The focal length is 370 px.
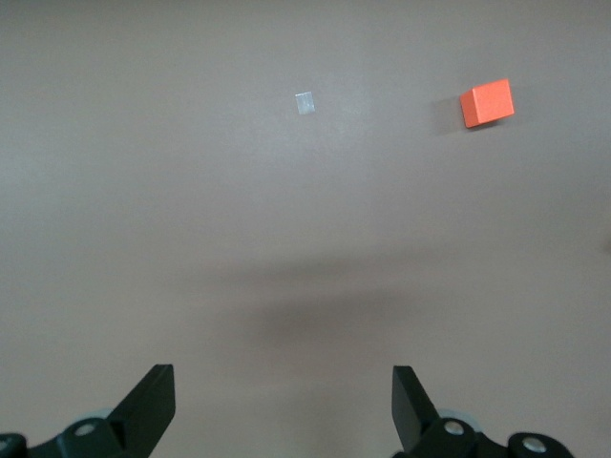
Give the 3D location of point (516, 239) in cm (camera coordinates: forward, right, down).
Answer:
(57.3, 32.5, 0.9)

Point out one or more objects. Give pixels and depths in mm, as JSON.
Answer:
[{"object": "orange block", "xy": [487, 101], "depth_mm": 506}]

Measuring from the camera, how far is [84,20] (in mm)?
546

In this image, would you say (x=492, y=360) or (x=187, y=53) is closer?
(x=187, y=53)

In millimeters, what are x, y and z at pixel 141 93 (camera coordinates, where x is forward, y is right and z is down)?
(559, -254, -212)

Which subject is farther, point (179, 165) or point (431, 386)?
point (431, 386)

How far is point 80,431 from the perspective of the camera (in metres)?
0.101

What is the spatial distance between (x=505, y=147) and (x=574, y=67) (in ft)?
0.477

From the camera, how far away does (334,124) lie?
21.94 inches

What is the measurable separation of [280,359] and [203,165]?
13.28 inches

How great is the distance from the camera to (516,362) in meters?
0.602

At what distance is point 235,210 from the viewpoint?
22.86 inches

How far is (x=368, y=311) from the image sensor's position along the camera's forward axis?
1.959 feet

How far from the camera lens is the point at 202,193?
578mm

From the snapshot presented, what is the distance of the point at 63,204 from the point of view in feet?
1.929

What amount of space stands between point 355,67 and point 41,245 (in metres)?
0.574

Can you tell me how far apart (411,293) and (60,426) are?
650mm
